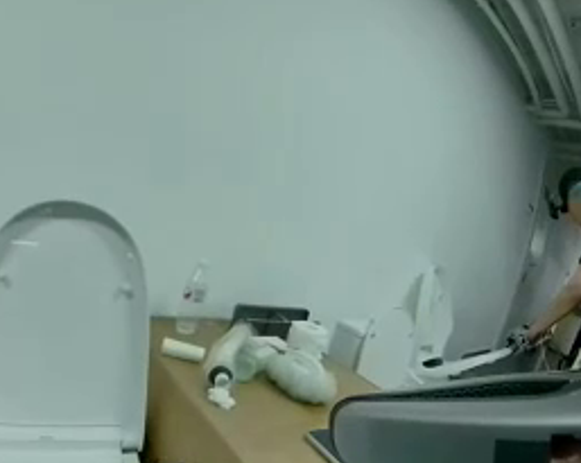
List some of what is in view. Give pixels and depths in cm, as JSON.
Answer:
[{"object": "raised seat", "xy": [57, 324], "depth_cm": 54.4}]

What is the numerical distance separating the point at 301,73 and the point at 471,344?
2.548m

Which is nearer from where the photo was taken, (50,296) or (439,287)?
(50,296)

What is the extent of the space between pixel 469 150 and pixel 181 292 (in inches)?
76.71

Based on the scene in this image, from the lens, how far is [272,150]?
1.158 meters

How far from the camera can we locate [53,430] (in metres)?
0.499

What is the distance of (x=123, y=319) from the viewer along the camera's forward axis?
2.057 ft

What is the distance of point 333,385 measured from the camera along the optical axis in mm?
749

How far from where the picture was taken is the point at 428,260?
76.75 inches

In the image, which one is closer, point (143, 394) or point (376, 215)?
point (143, 394)

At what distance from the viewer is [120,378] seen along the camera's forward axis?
1.997 feet

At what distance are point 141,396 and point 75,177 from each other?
0.577 metres

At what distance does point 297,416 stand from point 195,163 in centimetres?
73.4

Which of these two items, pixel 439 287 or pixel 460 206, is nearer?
pixel 439 287

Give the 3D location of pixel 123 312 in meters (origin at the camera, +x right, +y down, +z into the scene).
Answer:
(-0.341, 0.164, 0.629)

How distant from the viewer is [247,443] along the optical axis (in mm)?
483

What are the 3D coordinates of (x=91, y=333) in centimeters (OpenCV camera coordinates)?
(-39.6, 20.1, 58.4)

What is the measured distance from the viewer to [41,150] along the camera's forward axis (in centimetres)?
69.7
